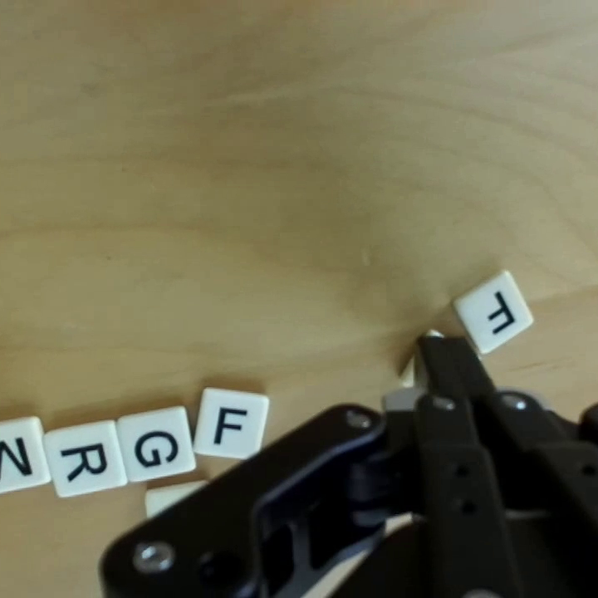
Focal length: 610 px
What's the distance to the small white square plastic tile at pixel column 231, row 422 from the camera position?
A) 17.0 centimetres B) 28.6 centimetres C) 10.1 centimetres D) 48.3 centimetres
A

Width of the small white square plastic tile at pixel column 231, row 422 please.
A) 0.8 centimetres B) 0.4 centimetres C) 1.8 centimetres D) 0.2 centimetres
C

